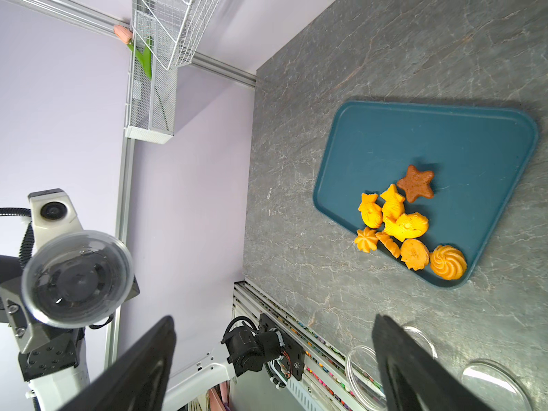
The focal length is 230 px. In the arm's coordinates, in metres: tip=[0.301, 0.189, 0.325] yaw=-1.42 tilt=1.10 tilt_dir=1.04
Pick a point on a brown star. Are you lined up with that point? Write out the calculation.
Brown star: at (414, 183)
Going straight down, the gripper lands at: (503, 269)
Offset right in the picture ≈ -0.081 m
Offset up in the picture ≈ 0.106 m
Picture right, in the arm's axes = (cos(yaw), sin(yaw)) = (cos(-1.42), sin(-1.42)) = (0.150, -0.989)
Picture up, in the arm's axes = (-sin(yaw), cos(yaw)) = (0.989, 0.150)
Move = offset right · picture right + offset up · picture up = -0.081 · (0.150, -0.989) + 0.106 · (0.989, 0.150) = (0.093, 0.096) m
New position = tip + move = (0.301, 0.189) + (0.093, 0.096) = (0.394, 0.285) m
Length of the move = √(0.093² + 0.096²) = 0.134 m
Lined up (within 0.02 m)? 0.134 ≥ 0.02, so no
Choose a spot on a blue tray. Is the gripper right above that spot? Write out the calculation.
Blue tray: at (474, 144)
Going straight down, the gripper lands at: (503, 269)
Offset right in the picture ≈ -0.012 m
Offset up in the picture ≈ 0.145 m
Picture right, in the arm's axes = (cos(yaw), sin(yaw)) = (cos(-1.42), sin(-1.42)) = (0.150, -0.989)
Picture up, in the arm's axes = (-sin(yaw), cos(yaw)) = (0.989, 0.150)
Move = offset right · picture right + offset up · picture up = -0.012 · (0.150, -0.989) + 0.145 · (0.989, 0.150) = (0.142, 0.034) m
New position = tip + move = (0.301, 0.189) + (0.142, 0.034) = (0.443, 0.223) m
Length of the move = √(0.142² + 0.034²) = 0.146 m
Lined up (within 0.02 m)? 0.146 ≥ 0.02, so no
